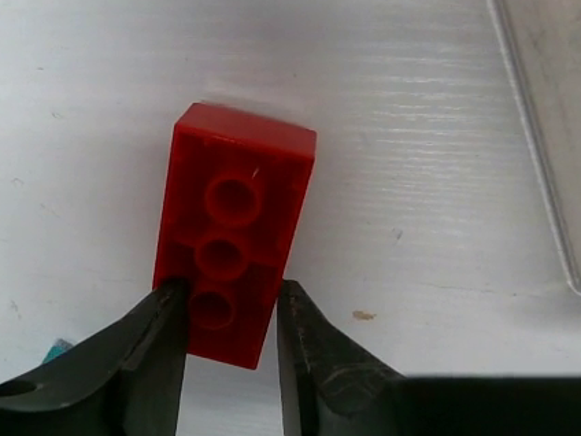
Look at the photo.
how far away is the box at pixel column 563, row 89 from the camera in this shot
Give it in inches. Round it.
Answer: 5 inches, roughly.
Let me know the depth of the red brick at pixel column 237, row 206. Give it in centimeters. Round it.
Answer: Maybe 13 centimeters.
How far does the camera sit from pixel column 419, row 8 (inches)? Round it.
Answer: Roughly 5 inches.
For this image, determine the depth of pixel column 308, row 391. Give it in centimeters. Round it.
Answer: Depth: 8 centimeters.
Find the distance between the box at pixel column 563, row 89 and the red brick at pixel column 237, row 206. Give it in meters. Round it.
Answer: About 0.08 meters apart.
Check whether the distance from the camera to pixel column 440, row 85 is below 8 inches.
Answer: Yes
